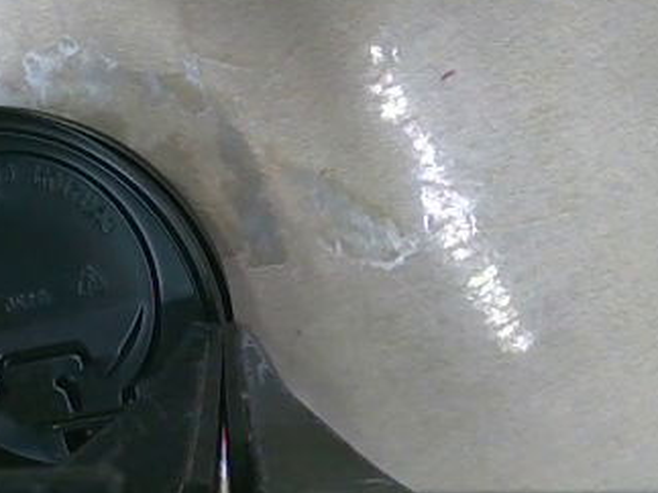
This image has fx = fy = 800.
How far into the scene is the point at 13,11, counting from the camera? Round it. approx. 6 inches
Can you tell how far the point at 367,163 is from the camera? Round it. approx. 7 inches
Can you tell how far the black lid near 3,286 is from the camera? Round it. approx. 6 inches
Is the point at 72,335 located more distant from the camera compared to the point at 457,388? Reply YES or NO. NO
